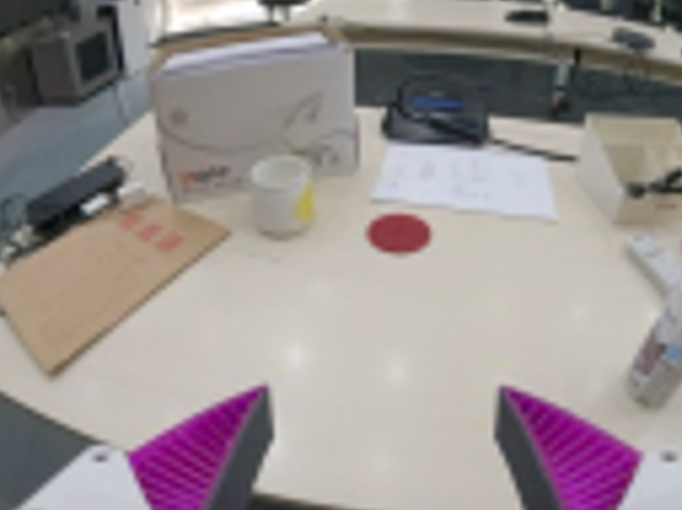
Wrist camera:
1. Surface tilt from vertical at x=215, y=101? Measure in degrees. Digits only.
2
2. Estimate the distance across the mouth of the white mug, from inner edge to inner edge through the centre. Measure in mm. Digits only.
76
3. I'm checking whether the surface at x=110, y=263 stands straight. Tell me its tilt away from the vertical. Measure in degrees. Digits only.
89
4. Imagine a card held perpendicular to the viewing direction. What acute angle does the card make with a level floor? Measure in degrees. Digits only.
50
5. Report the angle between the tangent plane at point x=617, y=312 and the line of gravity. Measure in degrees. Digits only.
90
